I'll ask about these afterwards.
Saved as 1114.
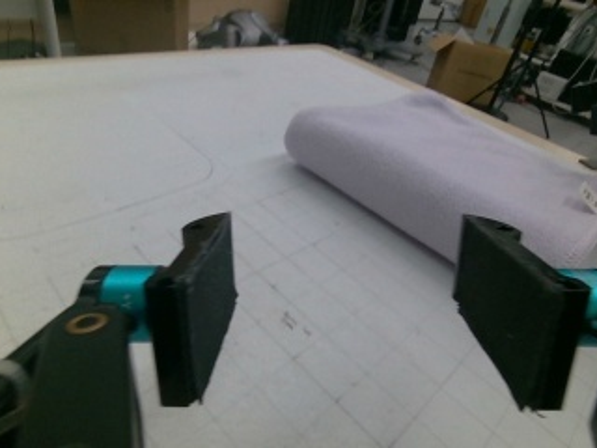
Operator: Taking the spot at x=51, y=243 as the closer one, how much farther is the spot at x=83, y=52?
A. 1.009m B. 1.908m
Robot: B
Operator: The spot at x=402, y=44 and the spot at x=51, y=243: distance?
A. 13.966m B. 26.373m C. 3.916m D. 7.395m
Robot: C
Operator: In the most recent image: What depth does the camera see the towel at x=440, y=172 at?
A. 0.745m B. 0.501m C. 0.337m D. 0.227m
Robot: D
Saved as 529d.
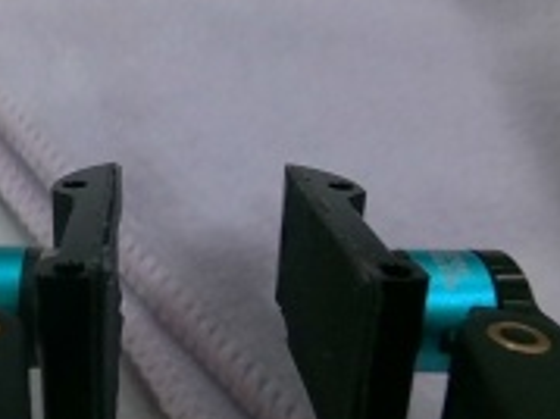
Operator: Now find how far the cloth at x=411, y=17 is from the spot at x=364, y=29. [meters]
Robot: 0.014m
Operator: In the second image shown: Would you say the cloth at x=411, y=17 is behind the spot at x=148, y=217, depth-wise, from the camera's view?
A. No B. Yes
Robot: B
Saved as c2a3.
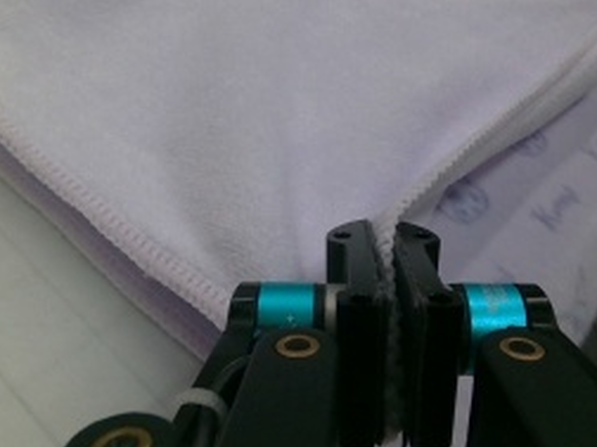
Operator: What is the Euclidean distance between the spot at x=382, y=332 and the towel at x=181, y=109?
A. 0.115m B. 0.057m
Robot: A
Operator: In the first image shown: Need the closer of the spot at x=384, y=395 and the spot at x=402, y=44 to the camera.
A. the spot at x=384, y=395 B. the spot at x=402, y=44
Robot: A
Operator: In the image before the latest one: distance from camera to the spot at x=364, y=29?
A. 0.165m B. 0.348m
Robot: A
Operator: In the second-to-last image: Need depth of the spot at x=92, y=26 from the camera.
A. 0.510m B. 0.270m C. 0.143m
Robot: C
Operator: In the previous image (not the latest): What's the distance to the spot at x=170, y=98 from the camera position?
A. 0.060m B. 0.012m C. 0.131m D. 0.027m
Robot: C
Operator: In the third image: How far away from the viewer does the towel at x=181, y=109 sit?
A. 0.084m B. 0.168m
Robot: B
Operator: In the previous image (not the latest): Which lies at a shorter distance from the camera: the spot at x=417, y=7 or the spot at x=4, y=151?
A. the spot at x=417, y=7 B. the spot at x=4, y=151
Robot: B
